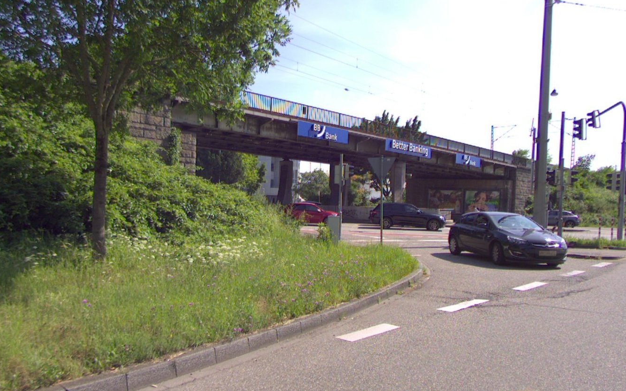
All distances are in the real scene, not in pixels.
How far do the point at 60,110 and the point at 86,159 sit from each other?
2.88 m

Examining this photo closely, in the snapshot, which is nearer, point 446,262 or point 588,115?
point 446,262

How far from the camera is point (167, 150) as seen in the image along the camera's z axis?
22617mm

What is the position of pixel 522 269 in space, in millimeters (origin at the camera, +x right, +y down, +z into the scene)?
(5287, 1849, 12709)

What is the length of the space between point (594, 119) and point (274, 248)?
880 inches

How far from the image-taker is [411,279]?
9.81 m

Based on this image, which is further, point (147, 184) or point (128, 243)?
point (147, 184)

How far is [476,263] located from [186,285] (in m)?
9.63

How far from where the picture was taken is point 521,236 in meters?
13.5

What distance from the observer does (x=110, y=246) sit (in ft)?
29.0

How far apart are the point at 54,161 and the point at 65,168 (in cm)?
37

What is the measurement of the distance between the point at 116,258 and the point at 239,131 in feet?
66.1

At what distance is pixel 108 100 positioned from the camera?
306 inches

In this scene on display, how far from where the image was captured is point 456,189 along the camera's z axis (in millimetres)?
55479

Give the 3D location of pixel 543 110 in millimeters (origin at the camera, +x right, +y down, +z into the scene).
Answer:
(9978, -3571, 22189)

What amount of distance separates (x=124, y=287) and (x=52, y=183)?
13.7ft

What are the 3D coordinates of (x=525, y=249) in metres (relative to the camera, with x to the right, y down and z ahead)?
(5.57, 1.40, 13.26)

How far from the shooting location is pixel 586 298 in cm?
886

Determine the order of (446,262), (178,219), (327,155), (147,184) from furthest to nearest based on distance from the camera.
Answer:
(327,155) > (446,262) > (147,184) > (178,219)

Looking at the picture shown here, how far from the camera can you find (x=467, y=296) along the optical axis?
8.74 m

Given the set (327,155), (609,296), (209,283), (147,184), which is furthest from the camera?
(327,155)

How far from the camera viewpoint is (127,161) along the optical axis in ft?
45.9

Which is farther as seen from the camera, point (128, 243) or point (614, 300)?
point (128, 243)
